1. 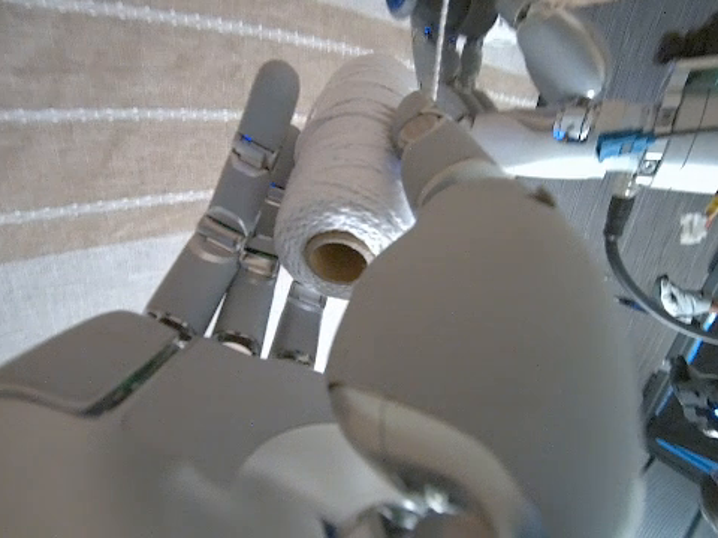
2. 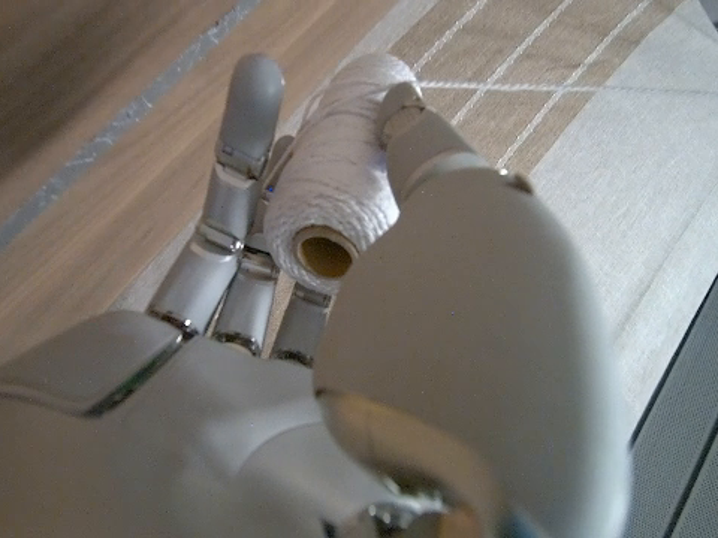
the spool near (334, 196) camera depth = 10.1 cm
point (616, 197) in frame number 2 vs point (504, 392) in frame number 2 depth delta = 63.9 cm
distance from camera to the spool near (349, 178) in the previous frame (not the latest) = 10.5 cm
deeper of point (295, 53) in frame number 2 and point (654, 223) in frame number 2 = point (654, 223) in frame number 2
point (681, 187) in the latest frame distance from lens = 74.2 cm
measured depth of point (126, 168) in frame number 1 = 41.5 cm
